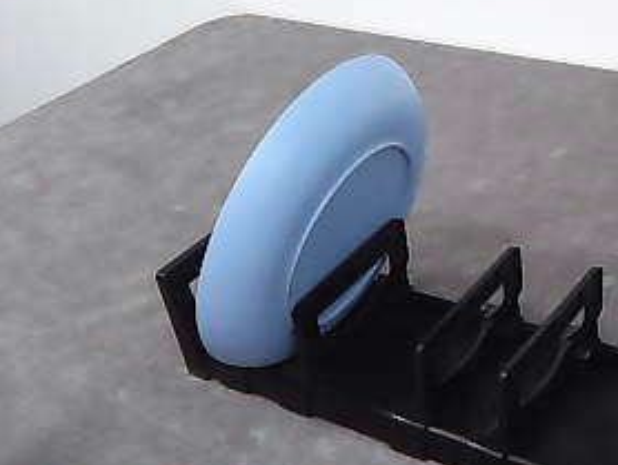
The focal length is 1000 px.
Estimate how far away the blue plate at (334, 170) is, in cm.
55.6
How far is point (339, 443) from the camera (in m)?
0.578
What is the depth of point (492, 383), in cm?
57.9
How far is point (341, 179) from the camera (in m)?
0.527
